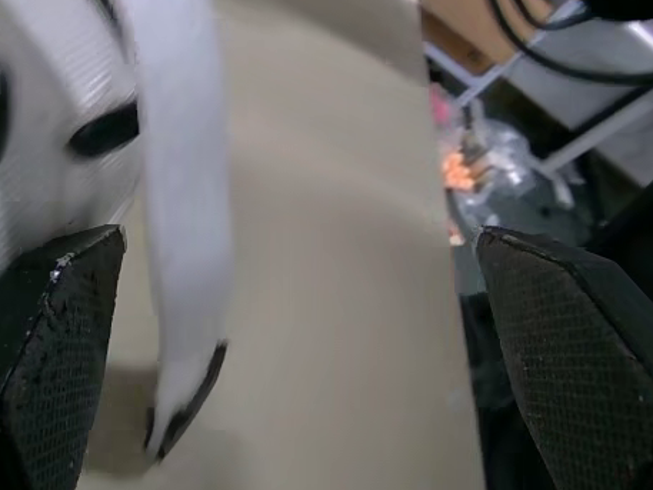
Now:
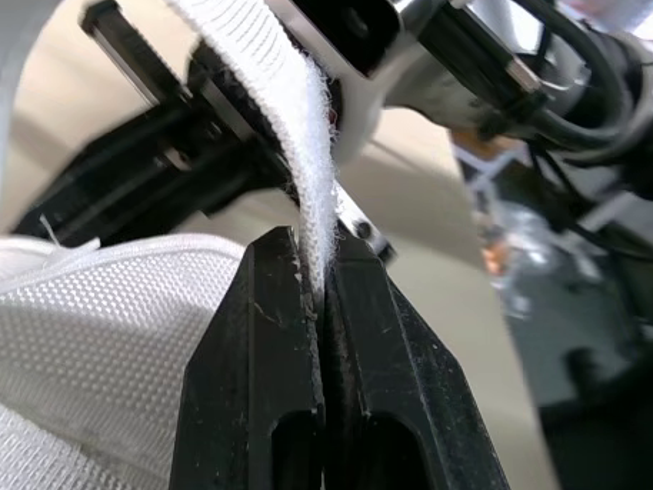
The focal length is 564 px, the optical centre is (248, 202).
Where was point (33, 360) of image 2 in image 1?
out of view
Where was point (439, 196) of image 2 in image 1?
[383, 11]
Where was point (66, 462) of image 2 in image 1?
out of view
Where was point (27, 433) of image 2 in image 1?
out of view
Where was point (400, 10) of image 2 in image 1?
out of view
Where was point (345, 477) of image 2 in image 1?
on the gripper
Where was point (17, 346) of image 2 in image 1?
out of view
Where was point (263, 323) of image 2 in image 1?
on the gripper
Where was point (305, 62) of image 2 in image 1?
out of view
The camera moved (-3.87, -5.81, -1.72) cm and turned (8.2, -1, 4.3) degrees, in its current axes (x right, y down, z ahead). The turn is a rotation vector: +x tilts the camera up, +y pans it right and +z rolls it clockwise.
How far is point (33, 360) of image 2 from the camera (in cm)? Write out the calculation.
Match in image 1: out of view, so can't triangulate
Depth ≈ 9.2 cm
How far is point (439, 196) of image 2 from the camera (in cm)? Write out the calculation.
Match in image 1: (383, 11)
Lens distortion: small
With the camera's turn undone = (383, 11) rotated by (-8.2, 1, -4.3) degrees = (377, 87)
Parallax in y = 87 - 196 = -109 px
Pixels from centre = 87 - 202 = -115 px
Depth = (focal length * move down - pixels from centre * move ahead) / parallax = (564 * (-5.81) - (-115) * (-1.72)) / (-109) = (-3276.84 - 197.8) / (-109) = -3474.64 / (-109) = 31.9 cm
